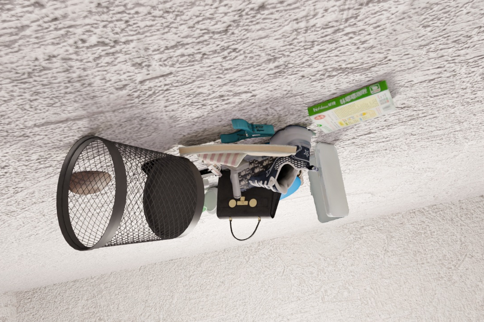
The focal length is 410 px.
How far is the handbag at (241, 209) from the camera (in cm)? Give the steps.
Opposite edges: (217, 194), (280, 194)
Real size across the line of sight: about 17.5 cm
Size in pixels = 280 - 217 = 63 px
Depth = focal length * real size / size in pixels = 410 * 17.5 / 63 = 113.9 cm
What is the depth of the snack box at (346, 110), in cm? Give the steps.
Opposite edges: (312, 120), (391, 94)
Real size across the line of sight: about 18.1 cm
Size in pixels = sqrt((391 - 312)^2 + (120 - 94)^2) = 83 px
Depth = focal length * real size / size in pixels = 410 * 18.1 / 83 = 89.4 cm
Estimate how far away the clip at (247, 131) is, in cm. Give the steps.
Opposite edges: (220, 135), (273, 126)
Real size across the line of sight: about 11.7 cm
Size in pixels = sqrt((273 - 220)^2 + (135 - 126)^2) = 54 px
Depth = focal length * real size / size in pixels = 410 * 11.7 / 54 = 88.8 cm
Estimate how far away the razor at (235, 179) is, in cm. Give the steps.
Opposite edges: (229, 165), (238, 198)
Real size across the line of sight: about 8.4 cm
Size in pixels = sqrt((238 - 229)^2 + (198 - 165)^2) = 34 px
Depth = focal length * real size / size in pixels = 410 * 8.4 / 34 = 101.3 cm
